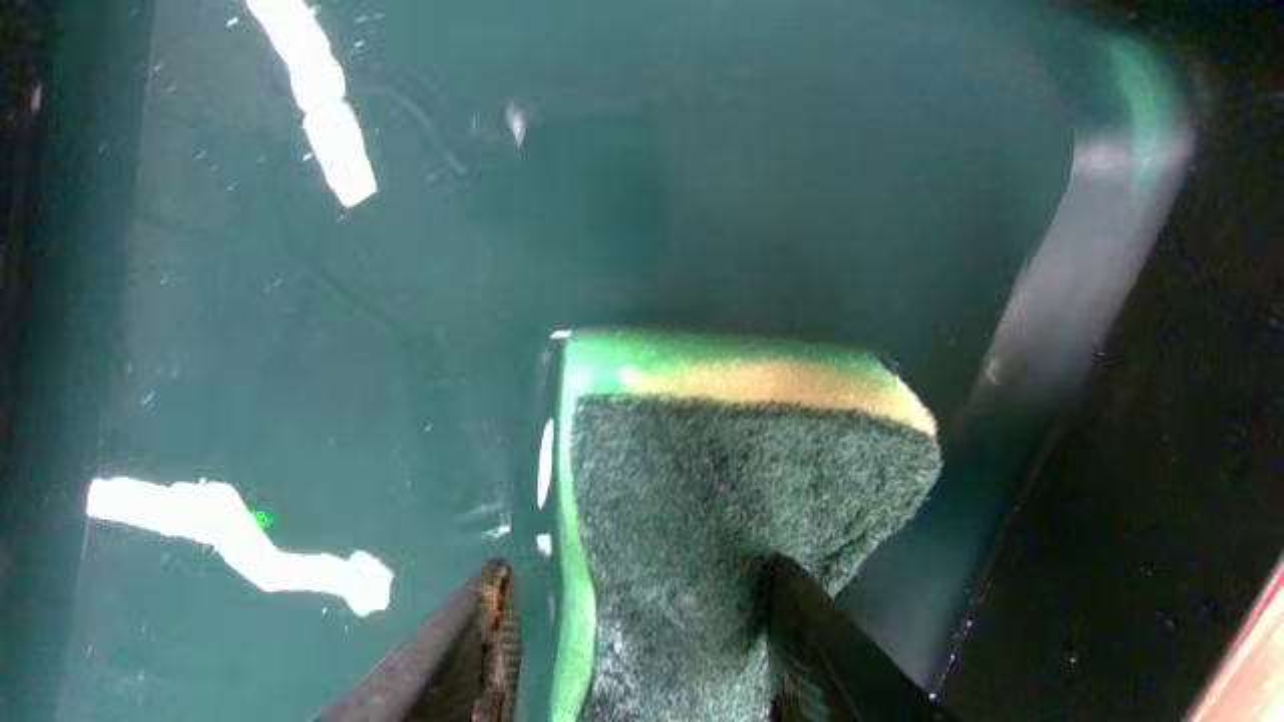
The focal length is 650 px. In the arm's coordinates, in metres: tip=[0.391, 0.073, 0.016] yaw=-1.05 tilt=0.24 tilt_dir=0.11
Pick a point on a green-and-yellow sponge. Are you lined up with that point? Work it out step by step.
Green-and-yellow sponge: at (743, 500)
Spot straight below the gripper: (636, 593)
Offset right in the image ≈ 0.014 m
Offset up in the image ≈ 0.016 m
Image right, in the arm's axes = (cos(yaw), sin(yaw)) = (cos(-1.05), sin(-1.05)) = (0.498, -0.867)
Image up, in the arm's axes = (-sin(yaw), cos(yaw)) = (0.867, 0.498)
Move = offset right × image right + offset up × image up = 0.014 × (0.498, -0.867) + 0.016 × (0.867, 0.498) = (0.021, -0.004) m
New position = tip + move = (0.391, 0.073) + (0.021, -0.004) = (0.412, 0.069) m
Distance to move = √(0.021² + (-0.004)²) = 0.021 m
Lined up (within 0.02 m)? 0.021 ≥ 0.02, so no
